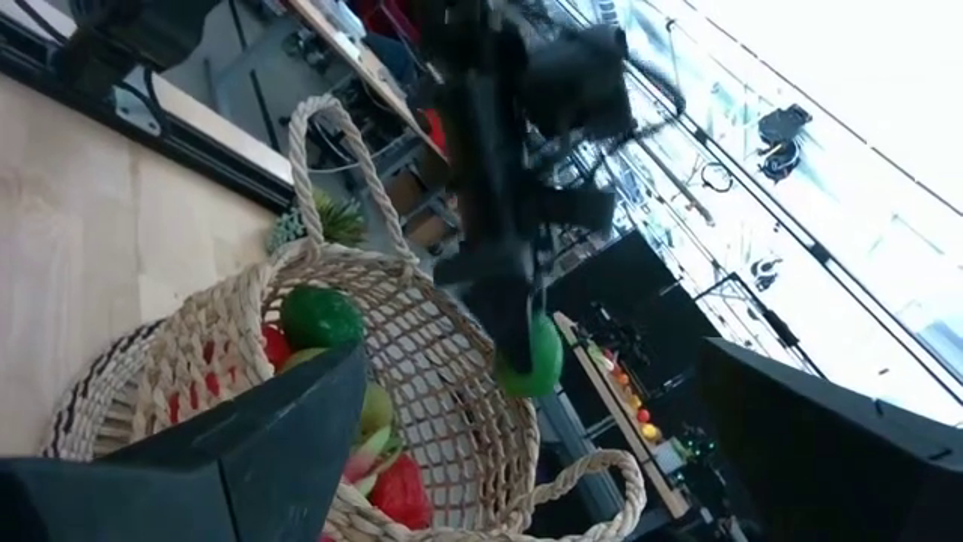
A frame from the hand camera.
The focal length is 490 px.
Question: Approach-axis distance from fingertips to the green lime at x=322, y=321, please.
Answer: Close to 309 mm.

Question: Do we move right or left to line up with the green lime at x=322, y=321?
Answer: Pretty sure it's left.

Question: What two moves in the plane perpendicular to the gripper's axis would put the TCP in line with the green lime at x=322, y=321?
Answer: Move the gripper 160 mm left and 143 mm down.

